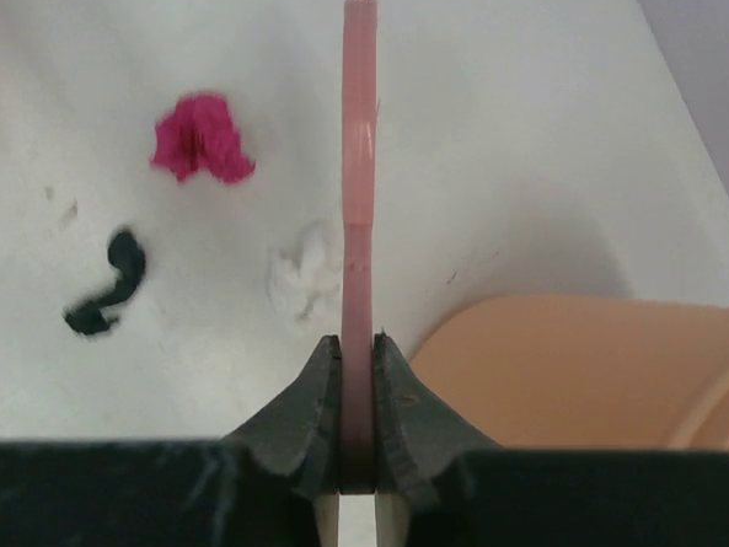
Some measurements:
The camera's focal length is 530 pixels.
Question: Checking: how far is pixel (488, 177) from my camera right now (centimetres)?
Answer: 41.3 centimetres.

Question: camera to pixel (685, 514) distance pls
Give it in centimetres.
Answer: 3.0 centimetres.

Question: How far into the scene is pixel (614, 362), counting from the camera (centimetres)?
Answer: 23.5 centimetres.

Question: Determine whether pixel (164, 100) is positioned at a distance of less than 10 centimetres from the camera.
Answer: Nope.

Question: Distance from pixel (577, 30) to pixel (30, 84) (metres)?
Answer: 0.398 metres.

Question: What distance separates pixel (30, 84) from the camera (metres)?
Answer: 0.305 metres.

